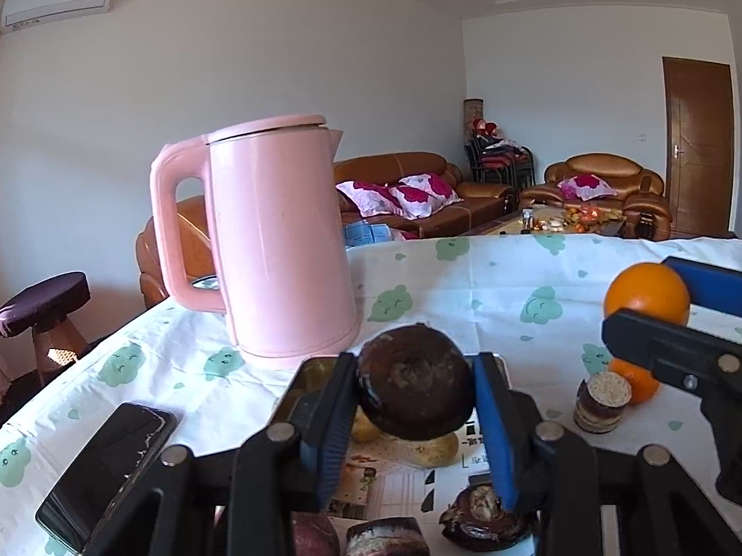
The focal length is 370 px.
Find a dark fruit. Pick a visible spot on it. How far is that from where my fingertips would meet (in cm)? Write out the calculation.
Where the fingertips would meet: pixel (415, 365), depth: about 13.1 cm
Dark fruit: pixel (414, 381), depth: about 10.4 cm
Forward = object depth - fingertip depth = 10.4 - 13.1 = -2.7 cm
Right of the fingertips: about 0.0 cm
Down from the fingertips: about -0.2 cm
Total distance = sqrt(forward^2 + right^2 + down^2) = sqrt((-2.7)^2 + 0.0^2 + (-0.2)^2) = 2.7 cm
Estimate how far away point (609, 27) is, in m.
3.13
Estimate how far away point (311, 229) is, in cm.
31.4
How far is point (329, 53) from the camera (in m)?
2.69
